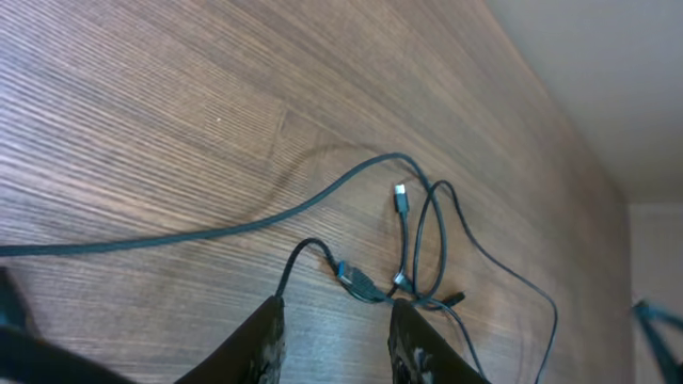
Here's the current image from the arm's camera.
fingertips to the free plug @ (398, 192), forward component along the gripper's axis only? Use inches. Tell me briefly.
=> 7.5 in along the approach axis.
Can you see if the free plug @ (398, 192) is left of the fingertips? Write 1 for yes and 0 for no.
=> 0
